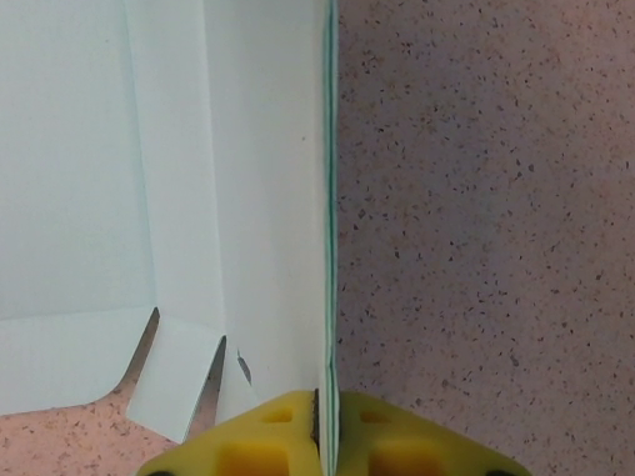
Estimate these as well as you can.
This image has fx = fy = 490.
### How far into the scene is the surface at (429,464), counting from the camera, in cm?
The camera is 6.9 cm from the surface at (429,464).

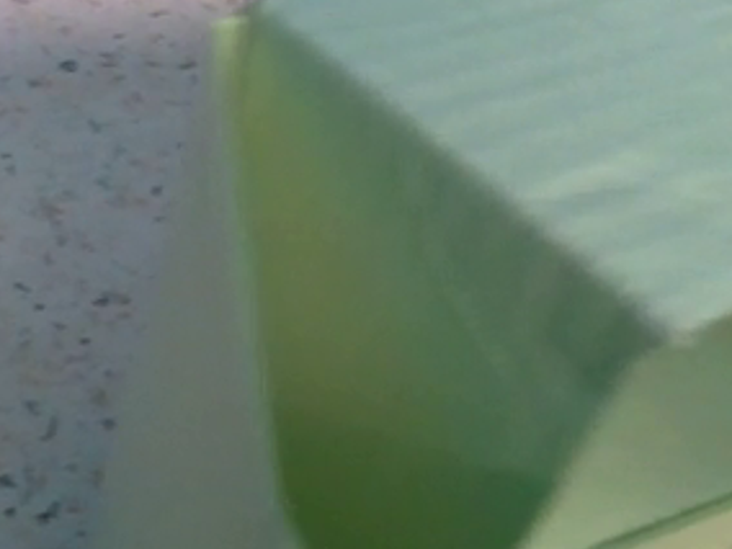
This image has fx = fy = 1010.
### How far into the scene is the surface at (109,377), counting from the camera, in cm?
The camera is 15.9 cm from the surface at (109,377).

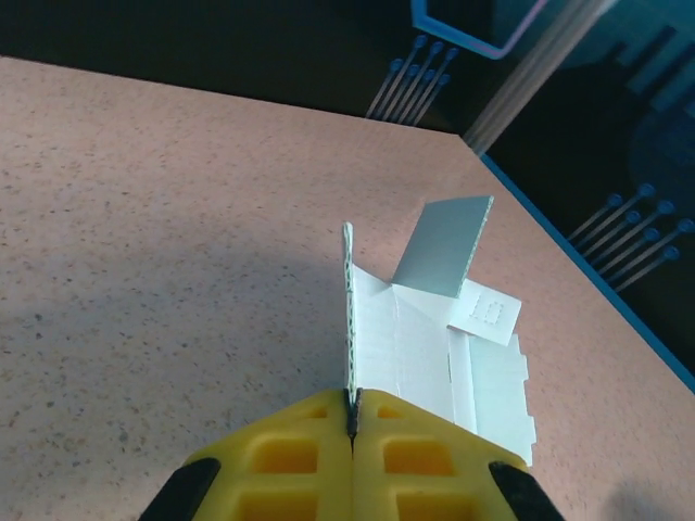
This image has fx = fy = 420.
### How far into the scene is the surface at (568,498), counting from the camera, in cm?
The camera is 33.0 cm from the surface at (568,498).

